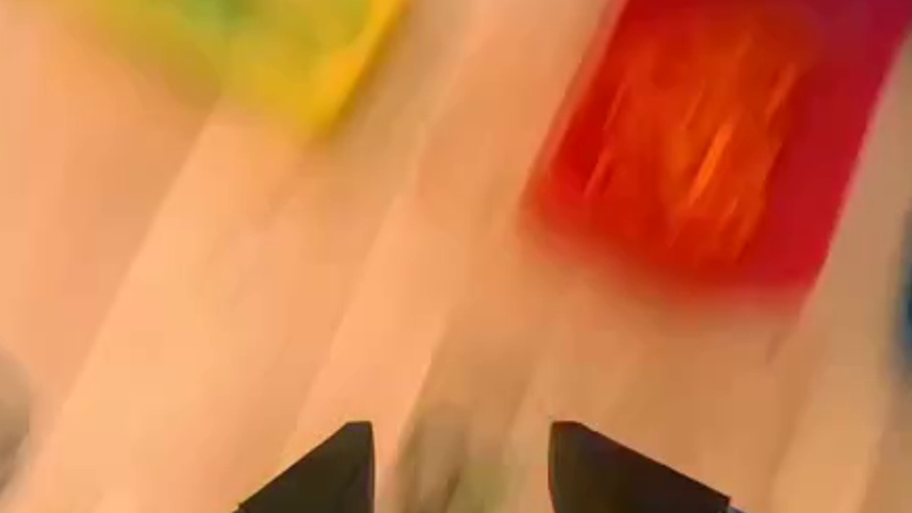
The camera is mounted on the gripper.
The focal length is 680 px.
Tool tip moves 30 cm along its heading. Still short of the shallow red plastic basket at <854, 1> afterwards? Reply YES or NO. NO.
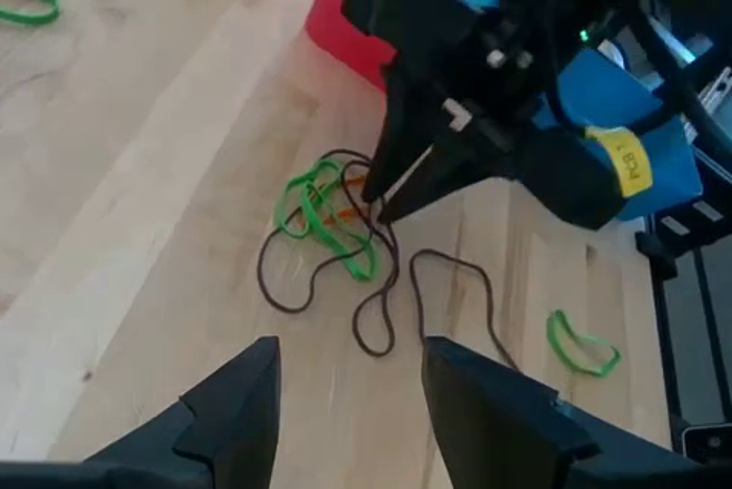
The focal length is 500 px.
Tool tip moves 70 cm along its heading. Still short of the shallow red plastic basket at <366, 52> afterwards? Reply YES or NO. NO.
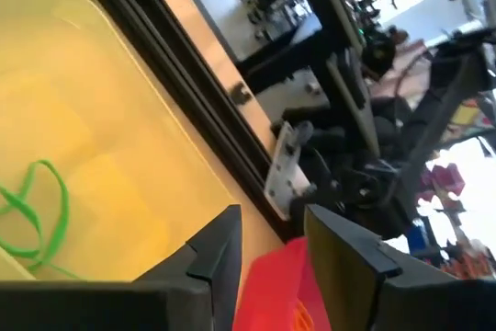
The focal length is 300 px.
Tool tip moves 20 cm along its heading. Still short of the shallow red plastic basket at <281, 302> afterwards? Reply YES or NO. NO.
